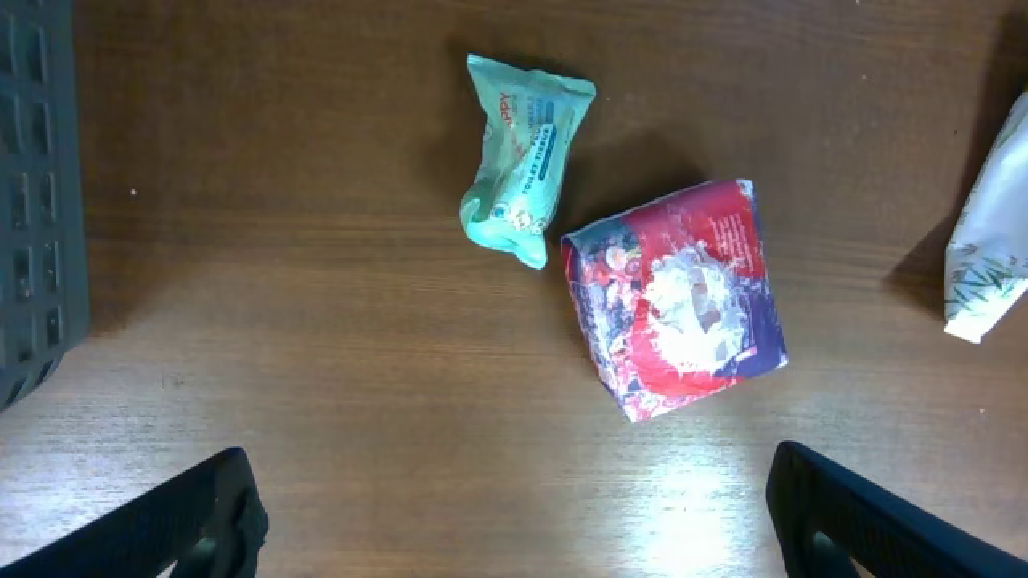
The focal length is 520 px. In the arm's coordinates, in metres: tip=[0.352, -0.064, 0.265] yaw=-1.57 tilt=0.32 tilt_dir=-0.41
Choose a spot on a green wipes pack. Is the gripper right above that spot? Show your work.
Green wipes pack: at (534, 101)
Spot straight below the gripper: (460, 275)
Error right in the image ~ 0.042 m
Error up in the image ~ 0.111 m
Image right, in the arm's axes = (cos(yaw), sin(yaw)) = (cos(-1.57), sin(-1.57)) = (0.001, -1.000)
Image up, in the arm's axes = (-sin(yaw), cos(yaw)) = (1.000, 0.001)
Move = error right * image right + error up * image up = 0.042 * (0.001, -1.000) + 0.111 * (1.000, 0.001) = (0.111, -0.042) m
Goal = tip + move = (0.352, -0.064) + (0.111, -0.042) = (0.463, -0.106) m
Length of the move = sqrt(0.111**2 + (-0.042)**2) = 0.119 m
Lined up (within 0.02 m)? 0.119 >= 0.02, so no
